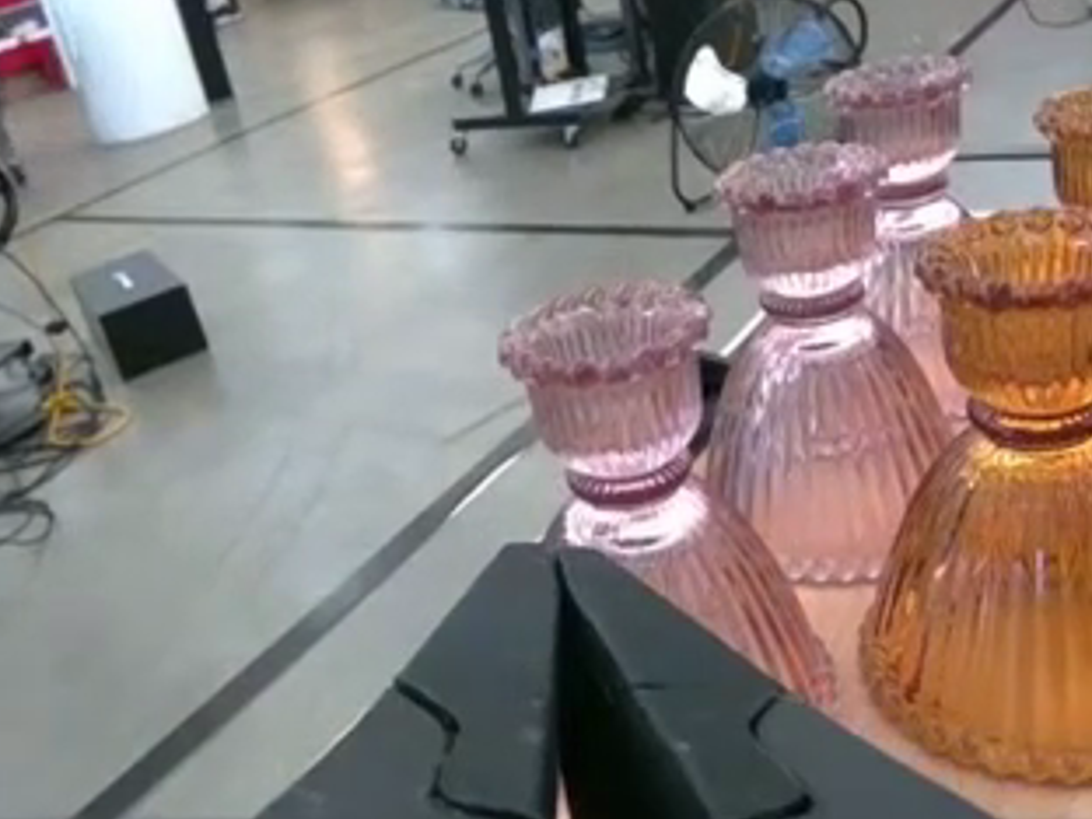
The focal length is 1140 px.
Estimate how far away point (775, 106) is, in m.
3.16
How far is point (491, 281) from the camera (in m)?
3.10
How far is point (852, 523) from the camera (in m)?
0.27
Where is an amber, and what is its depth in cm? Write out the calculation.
Position in the image: (1051, 652)
Edge pixels: (973, 222), (1073, 780)
Span in the image = √((1073 - 973)² + (780 - 222)²) = 567 px
Real span ≈ 10.6 cm
Distance = focal length × real span / span in the image = 1140 × 10.6 / 567 = 21.3 cm
